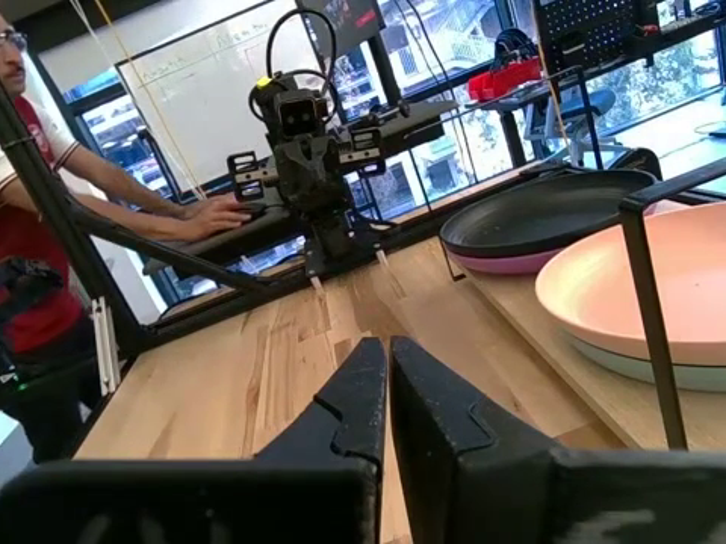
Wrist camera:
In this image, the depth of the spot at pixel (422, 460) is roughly 3.0 in.
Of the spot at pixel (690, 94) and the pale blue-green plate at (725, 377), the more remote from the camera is the spot at pixel (690, 94).
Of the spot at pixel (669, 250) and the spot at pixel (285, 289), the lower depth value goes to the spot at pixel (669, 250).
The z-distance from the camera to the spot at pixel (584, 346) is 12.3 in.
